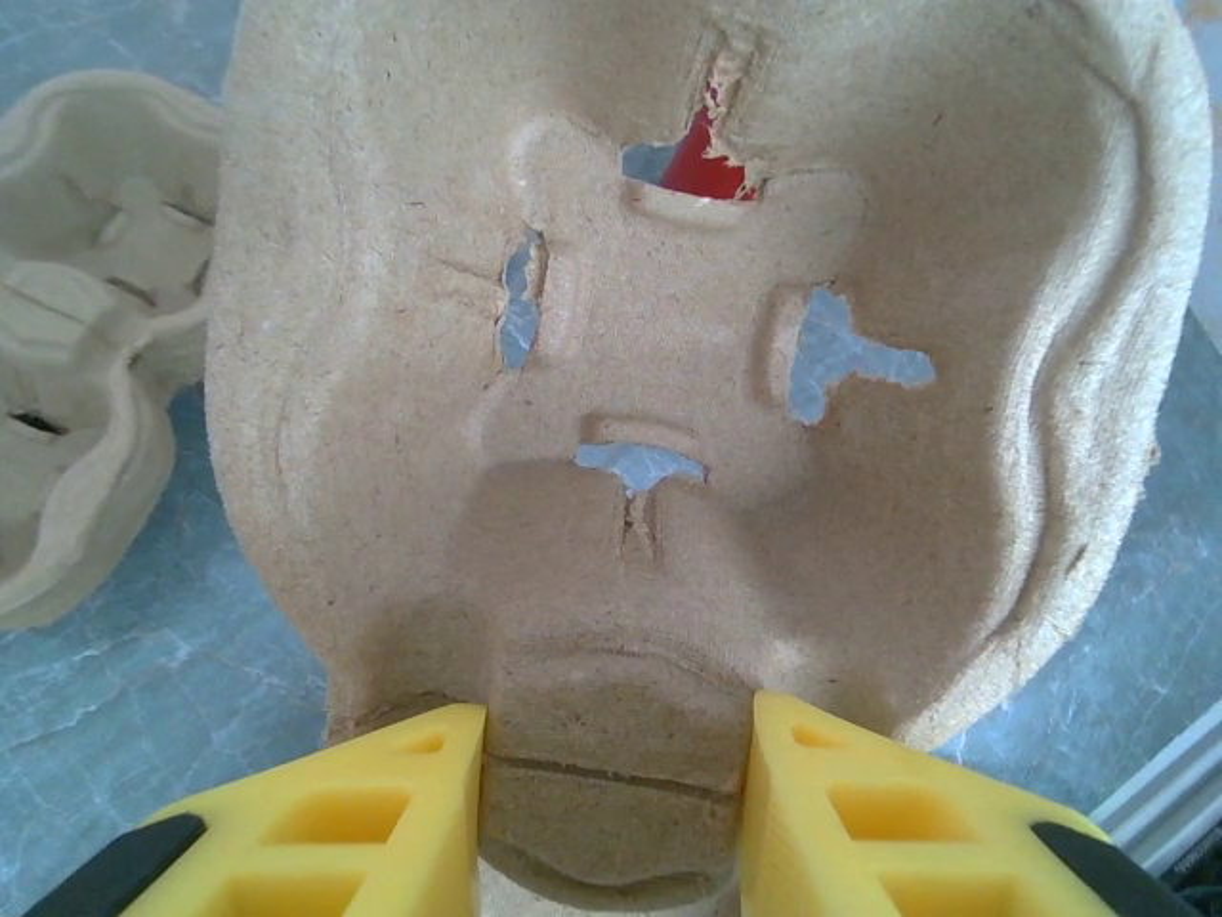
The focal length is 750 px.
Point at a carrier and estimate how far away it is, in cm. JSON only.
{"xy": [650, 383], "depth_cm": 11.9}
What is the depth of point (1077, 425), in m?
0.083
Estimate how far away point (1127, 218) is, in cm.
8.0
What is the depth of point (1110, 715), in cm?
44.0
